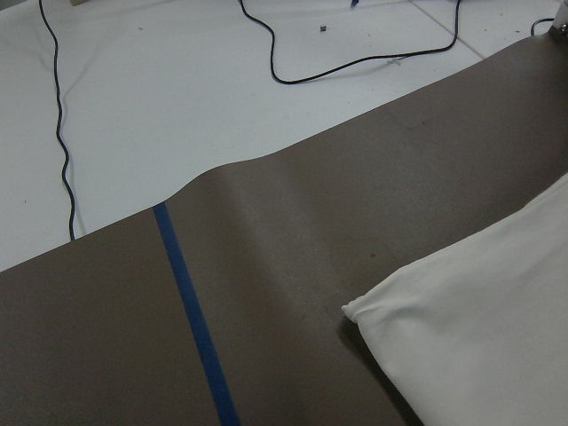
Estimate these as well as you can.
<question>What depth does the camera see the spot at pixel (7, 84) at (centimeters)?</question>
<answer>around 62.7 cm</answer>
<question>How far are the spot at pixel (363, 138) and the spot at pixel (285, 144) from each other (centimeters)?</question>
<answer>around 16.5 cm</answer>
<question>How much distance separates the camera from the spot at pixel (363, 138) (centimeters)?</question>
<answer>around 32.7 cm</answer>
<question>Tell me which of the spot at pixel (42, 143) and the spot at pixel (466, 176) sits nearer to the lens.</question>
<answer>the spot at pixel (466, 176)</answer>
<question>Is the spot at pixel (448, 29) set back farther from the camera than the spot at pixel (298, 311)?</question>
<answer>yep</answer>
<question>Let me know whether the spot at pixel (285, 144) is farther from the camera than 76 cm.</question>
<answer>nope</answer>
